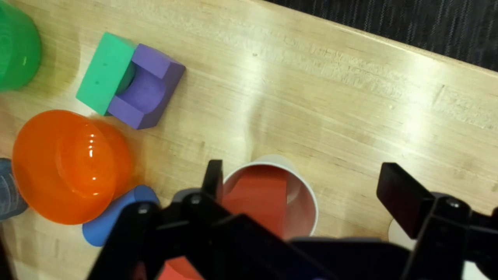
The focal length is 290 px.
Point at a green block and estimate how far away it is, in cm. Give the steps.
Location: (107, 74)
Opposite edges: (93, 109), (125, 39)
Span in pixels = sqrt((125 - 93)^2 + (109 - 39)^2) = 77 px
True span ≈ 7.8 cm
Distance from the camera = focal length * true span / span in pixels = 290 * 7.8 / 77 = 29.4 cm
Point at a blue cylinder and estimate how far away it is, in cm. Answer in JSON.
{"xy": [105, 222], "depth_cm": 29.7}
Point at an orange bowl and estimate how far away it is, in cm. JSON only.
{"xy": [70, 167], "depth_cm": 33.7}
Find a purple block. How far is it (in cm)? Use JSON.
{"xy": [147, 90], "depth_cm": 29.4}
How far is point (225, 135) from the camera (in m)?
0.309
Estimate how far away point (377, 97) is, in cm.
27.9
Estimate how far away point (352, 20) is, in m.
1.212
